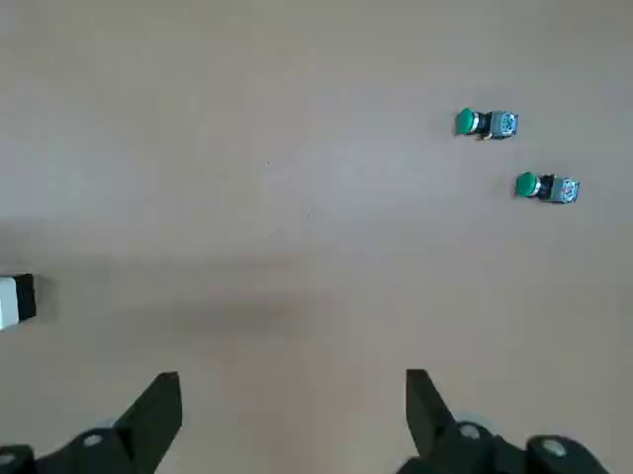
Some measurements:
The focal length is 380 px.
Need depth of the box near (15, 300) from the camera.
1. 90.1 centimeters
2. 56.2 centimeters
3. 35.0 centimeters
4. 144.5 centimeters
-> 2. 56.2 centimeters
distance camera the surface at (278, 151)
1. 58.1 centimeters
2. 32.7 centimeters
3. 18.4 centimeters
-> 1. 58.1 centimeters
Depth reading at the surface at (577, 35)?
1. 483.5 centimeters
2. 56.4 centimeters
3. 236.2 centimeters
4. 115.4 centimeters
-> 2. 56.4 centimeters
What's the camera depth reading for the surface at (371, 408)?
1. 61.7 centimeters
2. 109.6 centimeters
3. 194.8 centimeters
4. 346.0 centimeters
-> 1. 61.7 centimeters
I'd like the distance from the camera to the surface at (393, 77).
1. 36.6 centimeters
2. 88.8 centimeters
3. 57.0 centimeters
-> 3. 57.0 centimeters
